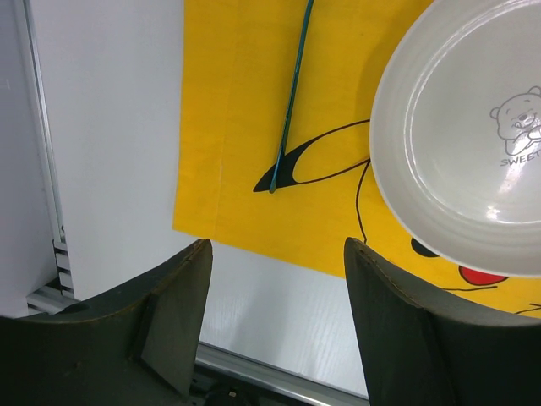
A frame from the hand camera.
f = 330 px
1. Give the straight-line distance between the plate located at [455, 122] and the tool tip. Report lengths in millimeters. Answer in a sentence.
The straight-line distance between the gripper tips and the plate located at [455, 122] is 159 mm.
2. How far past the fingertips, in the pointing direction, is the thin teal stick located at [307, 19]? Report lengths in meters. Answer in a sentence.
The axial distance from the jaws to the thin teal stick located at [307, 19] is 0.163 m.
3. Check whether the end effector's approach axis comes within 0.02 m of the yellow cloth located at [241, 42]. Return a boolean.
False
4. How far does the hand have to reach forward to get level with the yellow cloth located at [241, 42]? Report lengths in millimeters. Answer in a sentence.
In the pointing direction, the distance still to close between the jaws and the yellow cloth located at [241, 42] is 170 mm.
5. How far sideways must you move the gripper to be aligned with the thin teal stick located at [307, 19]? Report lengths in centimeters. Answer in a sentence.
Relative to the jaws, the side-to-side position of the thin teal stick located at [307, 19] is 2.0 cm right.
